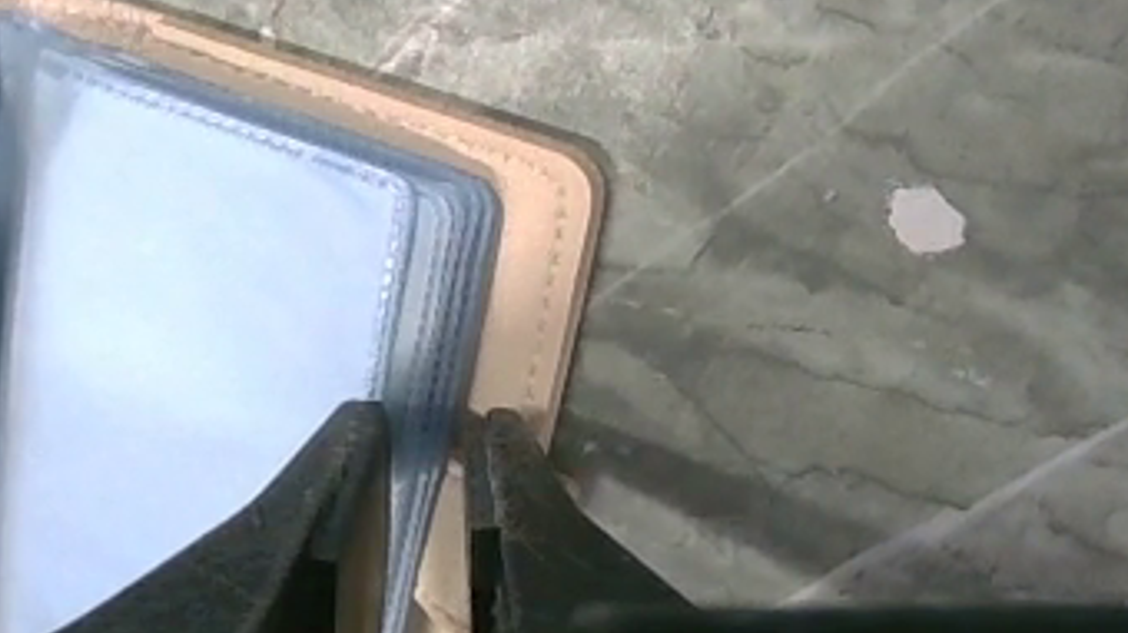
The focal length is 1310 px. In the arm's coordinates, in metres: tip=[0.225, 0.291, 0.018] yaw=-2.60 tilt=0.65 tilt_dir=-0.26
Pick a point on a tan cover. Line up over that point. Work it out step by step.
Tan cover: at (545, 180)
Going straight down, the gripper lands at: (452, 419)
Offset right in the image ≈ 0.007 m
Offset up in the image ≈ 0.029 m
Image right, in the arm's axes = (cos(yaw), sin(yaw)) = (cos(-2.60), sin(-2.60)) = (-0.857, -0.516)
Image up, in the arm's axes = (-sin(yaw), cos(yaw)) = (0.516, -0.857)
Move = offset right * image right + offset up * image up = 0.007 * (-0.857, -0.516) + 0.029 * (0.516, -0.857) = (0.009, -0.028) m
New position = tip + move = (0.225, 0.291) + (0.009, -0.028) = (0.234, 0.263) m
Distance to move = sqrt(0.009^2 + (-0.028)^2) = 0.029 m
Lined up to begin with (within 0.02 m)? 0.029 >= 0.02, so no
